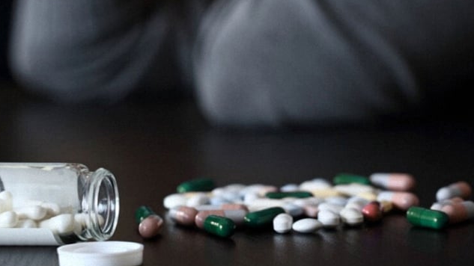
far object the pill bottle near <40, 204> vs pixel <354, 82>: Pixel <354, 82>
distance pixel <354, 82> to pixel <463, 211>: 29.5 centimetres
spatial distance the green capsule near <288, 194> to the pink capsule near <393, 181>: 6.7 centimetres
